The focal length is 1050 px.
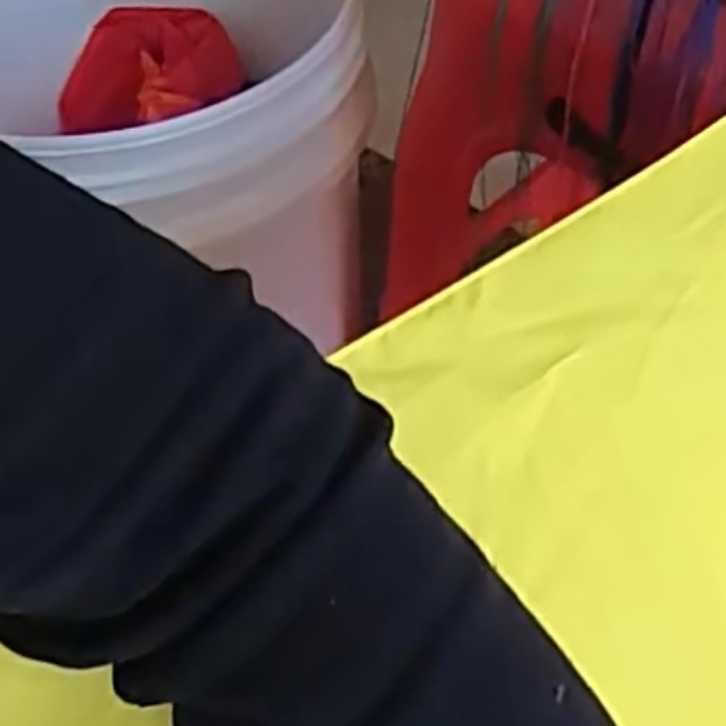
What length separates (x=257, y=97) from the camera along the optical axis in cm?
56.5

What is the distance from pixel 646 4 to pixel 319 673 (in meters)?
0.367

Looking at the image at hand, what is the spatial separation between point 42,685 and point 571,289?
161 millimetres

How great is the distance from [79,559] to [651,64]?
0.355 metres

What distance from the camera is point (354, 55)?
0.599 metres

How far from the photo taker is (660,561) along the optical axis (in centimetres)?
29.9

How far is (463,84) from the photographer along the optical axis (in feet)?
1.823

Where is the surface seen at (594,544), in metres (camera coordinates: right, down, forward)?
(0.064, 0.049, 0.295)

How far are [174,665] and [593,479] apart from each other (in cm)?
13.6

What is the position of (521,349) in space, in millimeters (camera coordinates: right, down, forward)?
(44, -4, 288)

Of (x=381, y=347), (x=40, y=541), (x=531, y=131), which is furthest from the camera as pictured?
(x=531, y=131)

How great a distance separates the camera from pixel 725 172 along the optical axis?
0.981 feet

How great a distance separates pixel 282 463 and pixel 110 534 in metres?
0.031

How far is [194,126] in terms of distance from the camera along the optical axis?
1.859 ft

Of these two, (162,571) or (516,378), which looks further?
(516,378)

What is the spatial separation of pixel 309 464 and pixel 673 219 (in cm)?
15.3

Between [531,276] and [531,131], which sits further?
[531,131]

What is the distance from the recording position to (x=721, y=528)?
303mm

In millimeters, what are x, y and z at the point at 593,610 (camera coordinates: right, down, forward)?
(63, 66, 296)

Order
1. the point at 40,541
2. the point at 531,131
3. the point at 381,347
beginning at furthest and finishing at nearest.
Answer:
the point at 531,131, the point at 381,347, the point at 40,541

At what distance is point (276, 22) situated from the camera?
0.836 meters

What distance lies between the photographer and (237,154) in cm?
58.9
